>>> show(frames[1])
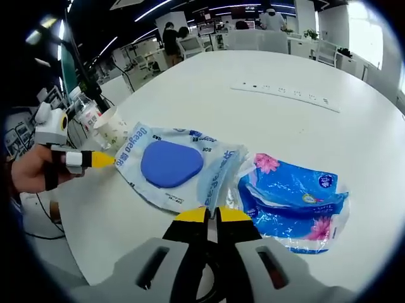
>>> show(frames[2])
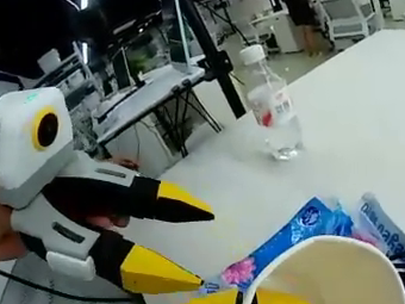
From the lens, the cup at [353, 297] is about 9 centimeters away.
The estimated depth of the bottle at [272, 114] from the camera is 33 centimeters.
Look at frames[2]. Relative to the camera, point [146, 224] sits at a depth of 41 centimeters.
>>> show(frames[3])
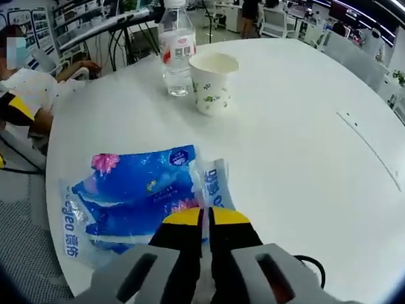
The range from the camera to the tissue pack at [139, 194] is 14 centimeters.
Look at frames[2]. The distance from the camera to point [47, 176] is 15 centimeters.
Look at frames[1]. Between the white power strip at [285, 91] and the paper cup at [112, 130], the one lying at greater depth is the white power strip.
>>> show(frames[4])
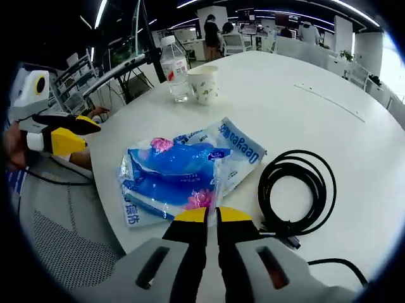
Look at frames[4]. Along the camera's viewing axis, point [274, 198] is 14 centimeters out.
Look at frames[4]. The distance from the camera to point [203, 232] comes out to 7 centimeters.
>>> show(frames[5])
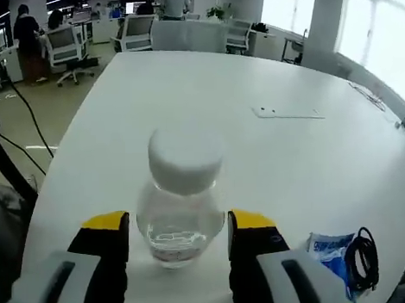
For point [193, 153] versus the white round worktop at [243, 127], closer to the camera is point [193, 153].
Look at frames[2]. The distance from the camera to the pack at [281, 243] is 23 centimeters.
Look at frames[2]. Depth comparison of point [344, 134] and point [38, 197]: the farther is point [344, 134].
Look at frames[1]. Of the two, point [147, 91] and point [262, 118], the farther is point [147, 91].
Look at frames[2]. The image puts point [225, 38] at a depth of 474 centimeters.
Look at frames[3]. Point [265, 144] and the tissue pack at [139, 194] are 17 centimeters apart.
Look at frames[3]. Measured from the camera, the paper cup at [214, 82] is 18 centimeters away.
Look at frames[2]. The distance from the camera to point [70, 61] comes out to 366 centimeters.
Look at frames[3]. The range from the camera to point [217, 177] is 16 centimeters.
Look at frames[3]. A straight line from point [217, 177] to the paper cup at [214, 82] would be 11 centimeters long.
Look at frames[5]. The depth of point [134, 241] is 19 centimeters.
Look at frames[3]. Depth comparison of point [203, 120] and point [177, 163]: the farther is point [203, 120].
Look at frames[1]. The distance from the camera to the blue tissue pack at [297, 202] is 12 centimeters.
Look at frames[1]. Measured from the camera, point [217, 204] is 12 centimeters away.
